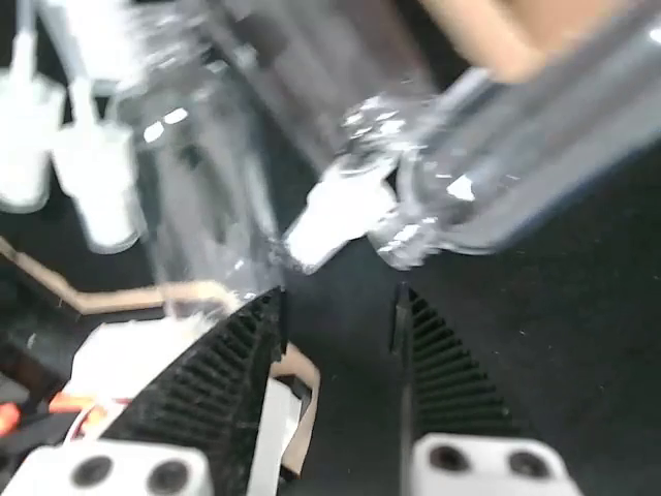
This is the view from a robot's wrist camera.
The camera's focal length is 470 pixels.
Question: distance from camera to pixel (69, 216)?
Answer: 18.1 cm

Question: What depth does the camera see pixel (152, 176) at?
Answer: 16.5 cm

Question: So how far away from us is pixel (20, 448) in this picture?
Answer: 20.0 cm

Question: Quick one: depth of pixel (100, 90)?
Answer: 14.9 cm

